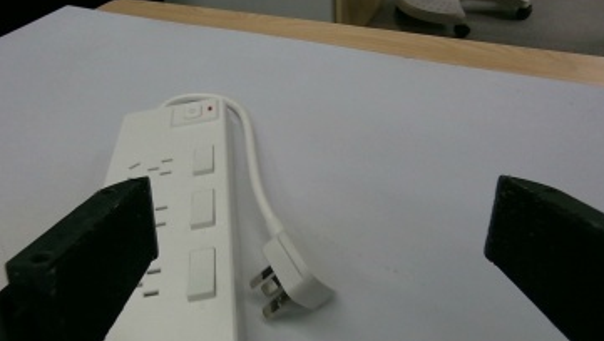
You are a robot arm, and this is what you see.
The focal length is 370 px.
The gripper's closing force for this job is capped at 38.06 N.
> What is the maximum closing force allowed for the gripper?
38.06 N
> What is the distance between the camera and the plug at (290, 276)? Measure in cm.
17.5 centimetres
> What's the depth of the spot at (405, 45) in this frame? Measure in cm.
43.6 centimetres
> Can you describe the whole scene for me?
A white power strip with a row of switches lies on a pale tabletop, its cord looping round to a three-pronged plug beside it. Two black gripper fingers reach in from the left and right sides. Beyond the table's wooden edge, part of a wheeled base is visible on the floor.
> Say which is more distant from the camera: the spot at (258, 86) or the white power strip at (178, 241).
the spot at (258, 86)
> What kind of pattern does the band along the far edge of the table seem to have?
Light wood grain
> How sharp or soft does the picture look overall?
Slightly soft and grainy
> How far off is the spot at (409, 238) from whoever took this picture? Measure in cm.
22.3 centimetres
